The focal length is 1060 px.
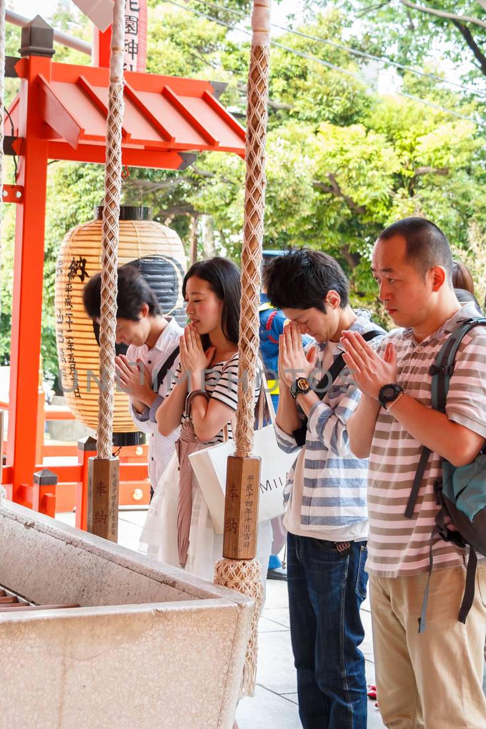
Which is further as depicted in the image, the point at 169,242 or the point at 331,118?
the point at 331,118

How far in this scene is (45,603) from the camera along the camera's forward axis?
2058mm

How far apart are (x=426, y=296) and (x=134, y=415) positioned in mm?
1552

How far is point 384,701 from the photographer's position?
102 inches

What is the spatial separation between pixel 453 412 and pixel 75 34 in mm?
15977

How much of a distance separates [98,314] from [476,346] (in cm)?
140

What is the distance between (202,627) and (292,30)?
12029mm

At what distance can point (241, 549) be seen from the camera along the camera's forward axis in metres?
1.86

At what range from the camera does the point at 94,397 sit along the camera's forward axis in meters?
5.31

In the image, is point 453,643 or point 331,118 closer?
point 453,643

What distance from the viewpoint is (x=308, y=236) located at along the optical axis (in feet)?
44.0

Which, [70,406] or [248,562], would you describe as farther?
[70,406]

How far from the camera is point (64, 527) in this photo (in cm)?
215

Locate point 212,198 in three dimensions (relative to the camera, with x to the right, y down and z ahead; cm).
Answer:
(-39, -208, 1333)

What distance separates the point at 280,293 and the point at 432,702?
1112mm

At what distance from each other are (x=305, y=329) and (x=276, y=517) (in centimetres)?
75

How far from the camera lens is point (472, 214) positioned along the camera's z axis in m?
13.0

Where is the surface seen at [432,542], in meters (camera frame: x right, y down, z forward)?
(0.42, 0.40, 2.40)

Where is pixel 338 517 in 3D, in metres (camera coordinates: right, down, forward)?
(0.25, 0.41, 2.84)

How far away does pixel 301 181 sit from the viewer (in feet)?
42.1

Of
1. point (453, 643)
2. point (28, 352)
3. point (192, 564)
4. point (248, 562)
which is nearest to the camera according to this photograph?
point (248, 562)

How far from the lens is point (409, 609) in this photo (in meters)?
2.42

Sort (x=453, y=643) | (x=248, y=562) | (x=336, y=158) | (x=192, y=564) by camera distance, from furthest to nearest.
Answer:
(x=336, y=158)
(x=192, y=564)
(x=453, y=643)
(x=248, y=562)
